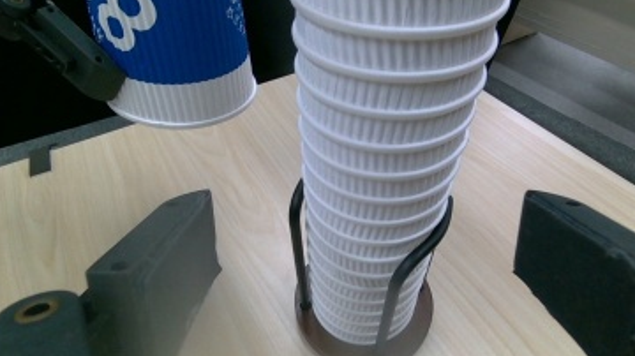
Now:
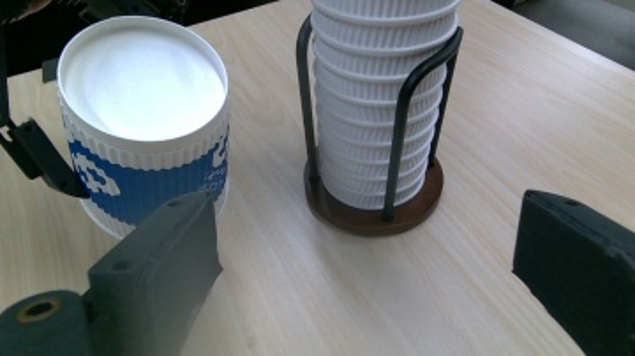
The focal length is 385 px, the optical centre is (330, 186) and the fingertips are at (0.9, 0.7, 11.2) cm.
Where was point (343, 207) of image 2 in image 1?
[333, 340]
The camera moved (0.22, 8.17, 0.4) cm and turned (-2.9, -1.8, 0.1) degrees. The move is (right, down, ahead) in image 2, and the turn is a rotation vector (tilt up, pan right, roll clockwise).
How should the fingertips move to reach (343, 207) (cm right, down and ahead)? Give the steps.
Match in image 1: (333, 340)
Lens distortion: small
With the camera's turn undone = (333, 340) rotated by (2.9, 1.8, -0.1) degrees = (345, 318)
Disparity in y = 318 - 207 = 111 px
Pixels from centre = 318 - 186 = 132 px
Depth = (focal length * move down - pixels from centre * move ahead) / disparity = (385 * 8.17 - 132 * 0.4) / 111 = (3145.45 - 52.8) / 111 = 3092.65 / 111 = 27.9 cm
Right of the camera = (x - centre x) * depth / focal length = (343 - 330) * 27.9 / 385 = 0.9 cm
Down from the camera = (y - centre y) * depth / focal length = (207 - 186) * 27.9 / 385 = 1.5 cm
Offset = (right, down, depth) - fingertips = (0.9, 1.5, 27.9) - (0.9, 0.7, 11.2) = (0.0, 0.8, 16.7) cm
If I closed now, would that point be between the fingertips? no
